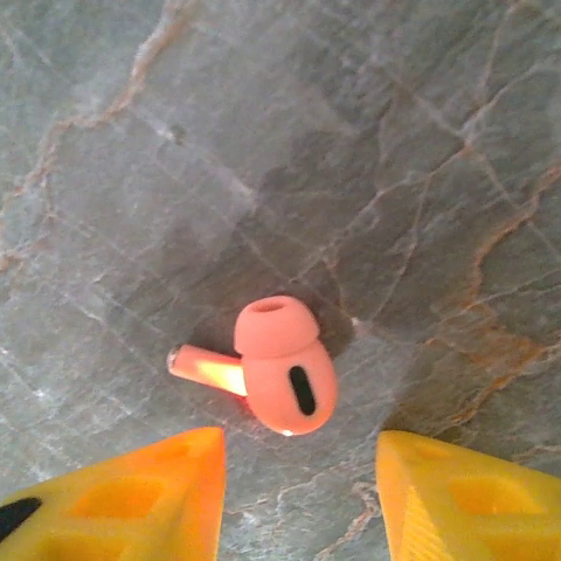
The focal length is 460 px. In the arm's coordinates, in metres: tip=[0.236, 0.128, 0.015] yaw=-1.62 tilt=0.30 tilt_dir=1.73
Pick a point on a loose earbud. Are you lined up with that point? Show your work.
Loose earbud: at (279, 374)
Where the gripper would land: (306, 441)
Gap right in the image ≈ -0.002 m
Gap up in the image ≈ 0.025 m
Image right, in the arm's axes = (cos(yaw), sin(yaw)) = (cos(-1.62), sin(-1.62)) = (-0.049, -0.999)
Image up, in the arm's axes = (-sin(yaw), cos(yaw)) = (0.999, -0.049)
Move = gap right · image right + gap up · image up = -0.002 · (-0.049, -0.999) + 0.025 · (0.999, -0.049) = (0.025, 0.001) m
New position = tip + move = (0.236, 0.128) + (0.025, 0.001) = (0.261, 0.129) m
Distance to move = √(0.025² + 0.001²) = 0.025 m
Lined up (within 0.02 m)? 0.025 ≥ 0.02, so no
